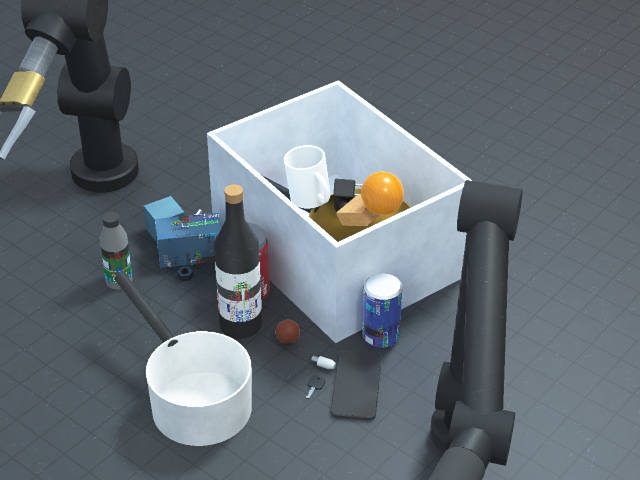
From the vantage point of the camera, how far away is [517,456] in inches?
83.19

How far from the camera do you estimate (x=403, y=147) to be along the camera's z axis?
7.987ft

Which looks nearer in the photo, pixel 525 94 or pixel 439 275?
pixel 439 275

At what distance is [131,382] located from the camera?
2239 mm

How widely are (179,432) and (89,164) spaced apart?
732mm

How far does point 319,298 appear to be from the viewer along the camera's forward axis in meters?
2.296

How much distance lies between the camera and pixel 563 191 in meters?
2.643

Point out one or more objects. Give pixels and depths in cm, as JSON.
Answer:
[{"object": "phone", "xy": [356, 385], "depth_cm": 222.2}, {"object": "can", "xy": [382, 310], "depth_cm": 224.0}]

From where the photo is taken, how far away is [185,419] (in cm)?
209.0

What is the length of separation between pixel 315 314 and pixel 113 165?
58.0cm

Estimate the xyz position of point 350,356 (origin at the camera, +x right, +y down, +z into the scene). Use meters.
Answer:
(0.053, 0.201, 2.275)

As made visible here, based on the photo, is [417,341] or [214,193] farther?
[214,193]

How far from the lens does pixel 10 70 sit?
298.6cm

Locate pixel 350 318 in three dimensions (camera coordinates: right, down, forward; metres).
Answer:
(0.053, 0.137, 2.299)

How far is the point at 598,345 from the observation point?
230.7 cm

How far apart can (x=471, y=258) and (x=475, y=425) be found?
24.3 cm

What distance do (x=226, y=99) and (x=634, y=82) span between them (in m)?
0.911

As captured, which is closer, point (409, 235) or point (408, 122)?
point (409, 235)
